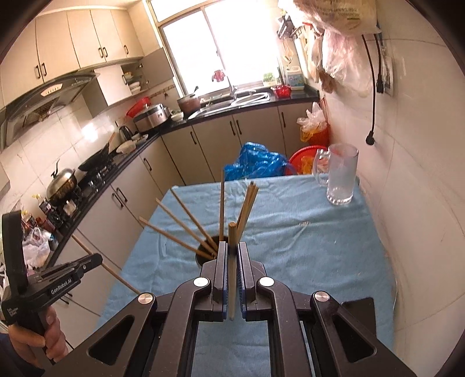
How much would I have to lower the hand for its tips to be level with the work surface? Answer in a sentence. I'd estimate 24.6 cm.
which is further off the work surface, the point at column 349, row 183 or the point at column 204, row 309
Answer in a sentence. The point at column 204, row 309 is higher.
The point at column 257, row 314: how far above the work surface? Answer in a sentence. Its height is 27.3 cm.
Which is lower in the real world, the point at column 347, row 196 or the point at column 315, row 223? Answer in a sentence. The point at column 315, row 223 is lower.
